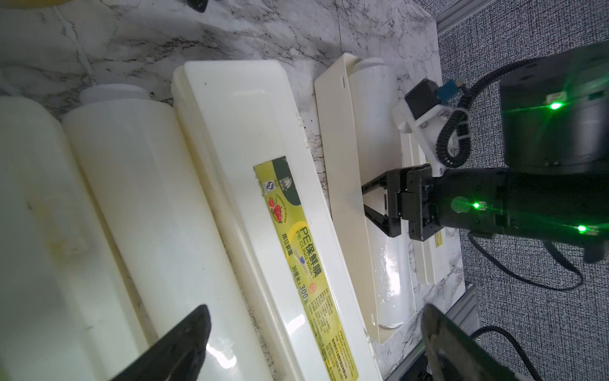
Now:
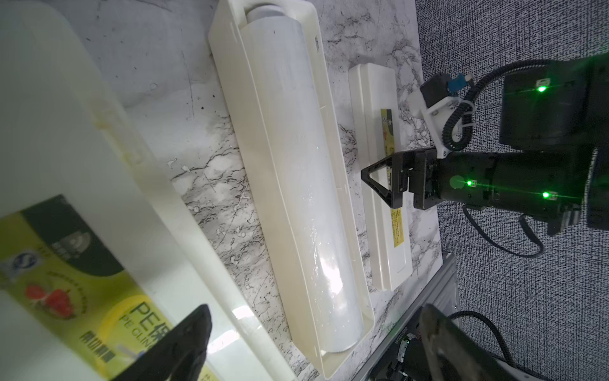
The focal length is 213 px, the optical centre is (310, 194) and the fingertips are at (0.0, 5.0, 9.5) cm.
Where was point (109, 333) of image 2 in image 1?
[292, 239]
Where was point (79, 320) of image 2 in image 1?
[283, 225]
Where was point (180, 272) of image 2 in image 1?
[320, 215]
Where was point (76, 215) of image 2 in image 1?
[288, 168]
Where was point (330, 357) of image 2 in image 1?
[383, 331]
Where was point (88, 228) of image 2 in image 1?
[291, 176]
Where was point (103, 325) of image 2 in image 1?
[290, 232]
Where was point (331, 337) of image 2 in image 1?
[386, 312]
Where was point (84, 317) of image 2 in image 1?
[284, 224]
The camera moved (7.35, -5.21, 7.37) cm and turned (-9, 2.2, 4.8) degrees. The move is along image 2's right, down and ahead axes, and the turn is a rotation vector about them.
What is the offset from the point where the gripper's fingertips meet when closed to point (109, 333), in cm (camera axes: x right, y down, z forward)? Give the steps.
Same point in image 1: (292, 239)
Lens distortion: small
With the camera's turn undone = (292, 239) rotated by (9, -2.2, -4.8) degrees = (287, 207)
Shift in x = 287 - 109 = 178 px
Pixels from centre = 287 - 310 = -23 px
Depth = (focal length * move right - pixels from centre * move ahead) / shift = (213 * 7.35 - (-23) * 7.37) / 178 = (1565.55 - (-169.51)) / 178 = 1735.06 / 178 = 9.7 cm
Right of the camera: about -9.2 cm
Down from the camera: about 6.0 cm
From the fingertips = (right, down, depth) - fingertips = (-9.2, 6.0, 9.7) - (0.0, 5.0, 9.5) = (-9.2, 1.0, 0.2) cm
Is that point where the fingertips would close? no
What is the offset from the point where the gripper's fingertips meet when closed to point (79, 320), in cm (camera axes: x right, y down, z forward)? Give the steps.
Same point in image 1: (283, 225)
Lens distortion: small
With the camera's turn undone = (283, 225) rotated by (9, -2.2, -4.8) degrees = (276, 194)
Shift in x = 276 - 79 = 197 px
Pixels from centre = 276 - 310 = -34 px
Depth = (focal length * move right - pixels from centre * move ahead) / shift = (213 * 7.35 - (-34) * 7.37) / 197 = (1565.55 - (-250.58)) / 197 = 1816.13 / 197 = 9.2 cm
Right of the camera: about -10.1 cm
Down from the camera: about 5.1 cm
From the fingertips = (right, down, depth) - fingertips = (-10.1, 5.1, 9.2) - (0.0, 5.0, 9.5) = (-10.1, 0.1, -0.3) cm
Is that point where the fingertips would close? no
